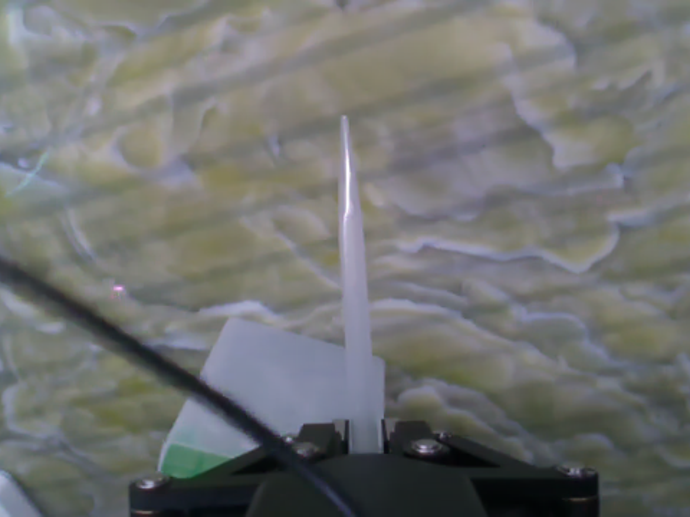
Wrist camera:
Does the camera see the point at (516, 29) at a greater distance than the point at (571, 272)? no
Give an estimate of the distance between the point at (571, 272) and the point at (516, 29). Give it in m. 0.164 m
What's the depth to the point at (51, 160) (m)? 0.424 m
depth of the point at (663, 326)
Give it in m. 0.440 m
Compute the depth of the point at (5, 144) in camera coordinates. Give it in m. 0.421 m
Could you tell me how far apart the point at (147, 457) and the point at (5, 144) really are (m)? 0.281 m
